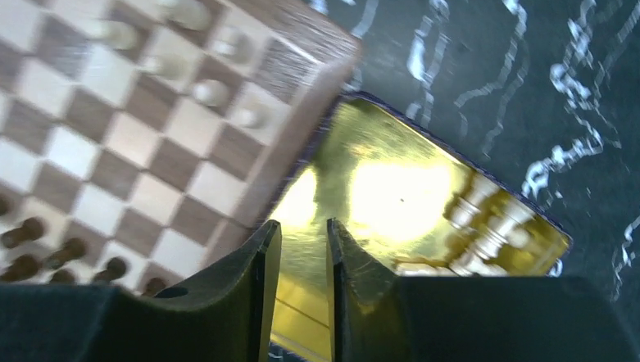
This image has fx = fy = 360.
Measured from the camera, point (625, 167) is 0.260 metres away.
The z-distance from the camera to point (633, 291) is 0.286 metres.
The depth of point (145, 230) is 0.247 metres.
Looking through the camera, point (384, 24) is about 0.237 metres away.
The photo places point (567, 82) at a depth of 0.246 metres.
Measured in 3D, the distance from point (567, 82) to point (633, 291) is 0.185 metres.
